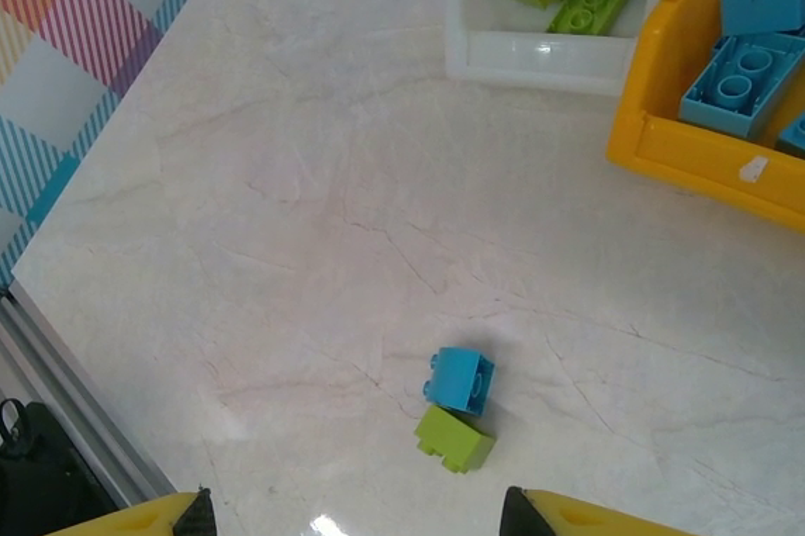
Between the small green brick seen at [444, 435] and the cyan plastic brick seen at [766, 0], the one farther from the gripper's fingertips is the cyan plastic brick.
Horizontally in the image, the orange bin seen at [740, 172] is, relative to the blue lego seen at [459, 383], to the right.
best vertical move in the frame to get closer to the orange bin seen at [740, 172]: up
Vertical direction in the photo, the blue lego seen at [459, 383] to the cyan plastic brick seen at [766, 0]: up.
